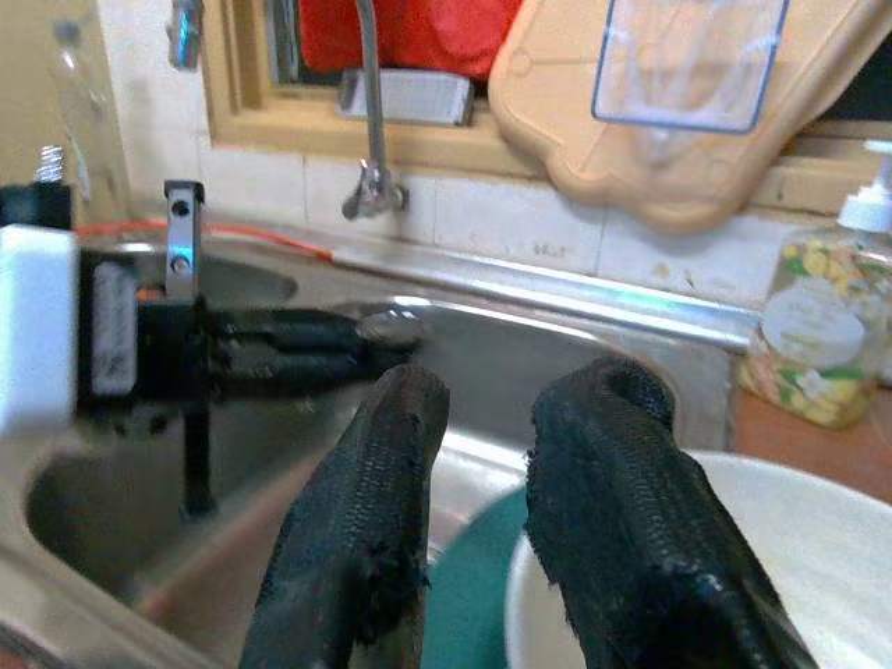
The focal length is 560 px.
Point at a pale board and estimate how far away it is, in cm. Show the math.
Pixel: (697, 105)
Opposite edges: (600, 53), (771, 68)
Apparent span = sqrt((771 - 600)^2 + (68 - 53)^2) = 172 px
True span ≈ 12.3 cm
Distance from the camera = focal length * true span / apparent span = 560 * 12.3 / 172 = 40.0 cm
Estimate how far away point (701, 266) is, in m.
0.504
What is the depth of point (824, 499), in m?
0.195
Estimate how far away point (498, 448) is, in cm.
54.1
